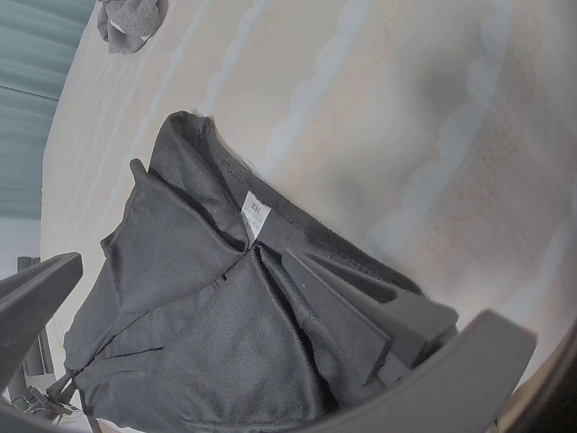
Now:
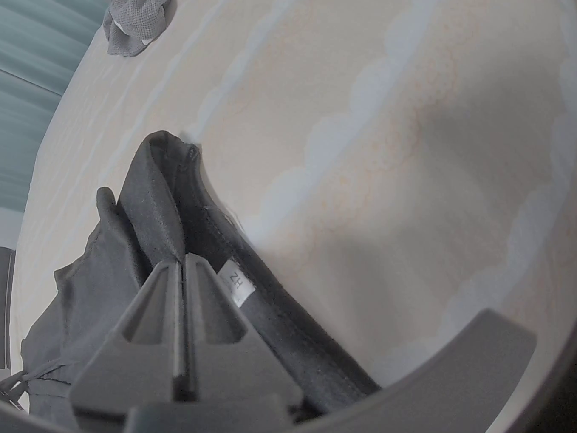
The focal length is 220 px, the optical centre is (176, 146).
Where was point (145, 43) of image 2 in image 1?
[144, 39]
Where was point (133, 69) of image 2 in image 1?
[137, 64]
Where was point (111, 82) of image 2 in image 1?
[116, 78]
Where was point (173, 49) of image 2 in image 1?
[173, 42]
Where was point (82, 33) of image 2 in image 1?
[68, 36]
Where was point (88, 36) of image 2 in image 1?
[74, 38]
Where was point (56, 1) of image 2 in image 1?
[37, 8]
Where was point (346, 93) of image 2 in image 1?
[313, 64]
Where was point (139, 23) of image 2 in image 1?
[137, 22]
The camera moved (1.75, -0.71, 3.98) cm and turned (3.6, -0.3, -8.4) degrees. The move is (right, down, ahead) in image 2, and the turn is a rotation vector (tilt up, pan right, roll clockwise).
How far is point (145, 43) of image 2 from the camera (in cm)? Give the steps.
Match in image 1: (144, 39)
Lens distortion: too large to triangulate
Depth ≈ 27.2 cm
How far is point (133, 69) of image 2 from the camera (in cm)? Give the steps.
Match in image 1: (137, 64)
Lens distortion: small
Without the rotation = (137, 64) rotated by (-3.6, 0.3, 8.4) degrees = (150, 75)
Parallax in x = 150 - 133 = 17 px
Pixels from centre = 150 - 176 = -26 px
Depth = (focal length × move right - pixels from centre × move ahead) / parallax = (220 × 1.75 - (-26) × 3.98) / 17 = (385 - (-103.48)) / 17 = 488.48 / 17 = 28.7 cm
